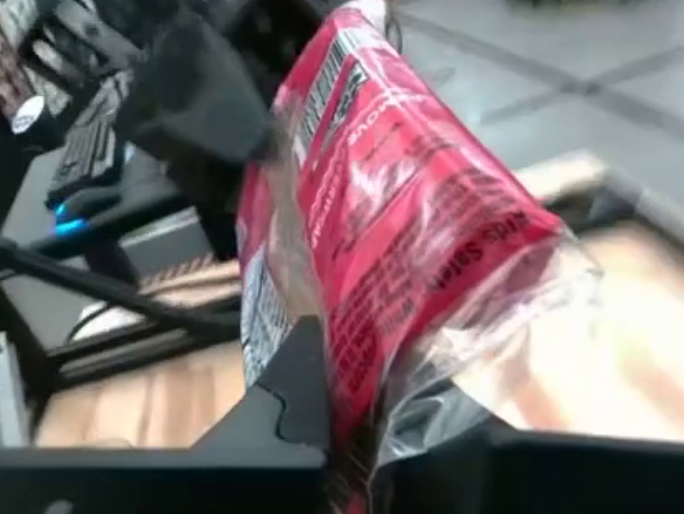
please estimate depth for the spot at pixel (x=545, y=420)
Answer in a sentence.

It's roughly 46.2 cm from the lens.

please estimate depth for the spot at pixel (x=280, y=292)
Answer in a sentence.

It's roughly 12.4 cm from the lens.

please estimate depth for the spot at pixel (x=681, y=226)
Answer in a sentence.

It's roughly 59.7 cm from the lens.

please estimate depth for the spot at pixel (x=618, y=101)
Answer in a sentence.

It's roughly 286.7 cm from the lens.

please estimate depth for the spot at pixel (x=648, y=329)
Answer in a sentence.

It's roughly 51.6 cm from the lens.

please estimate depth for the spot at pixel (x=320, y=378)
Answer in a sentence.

It's roughly 7.7 cm from the lens.

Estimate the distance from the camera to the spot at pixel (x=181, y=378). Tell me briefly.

Somewhere near 60.0 cm.

